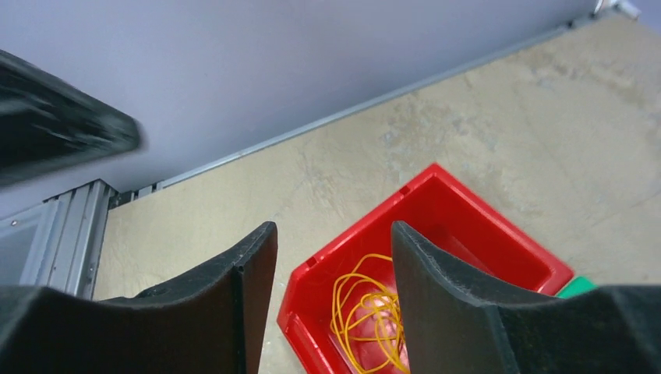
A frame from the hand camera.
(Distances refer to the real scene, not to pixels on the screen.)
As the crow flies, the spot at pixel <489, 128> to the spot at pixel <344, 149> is one hundred sixty-one millimetres.
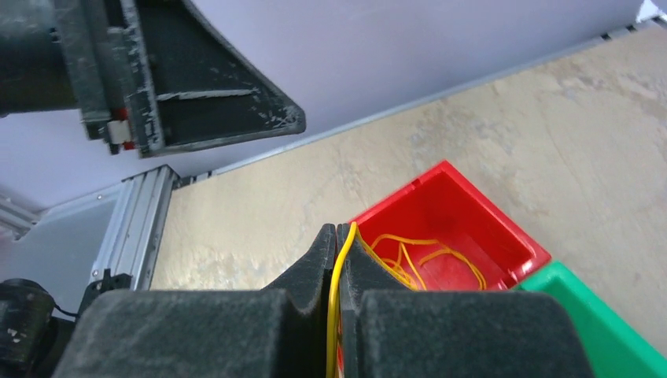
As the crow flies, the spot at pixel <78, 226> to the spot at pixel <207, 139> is five hundred sixty-nine millimetres.
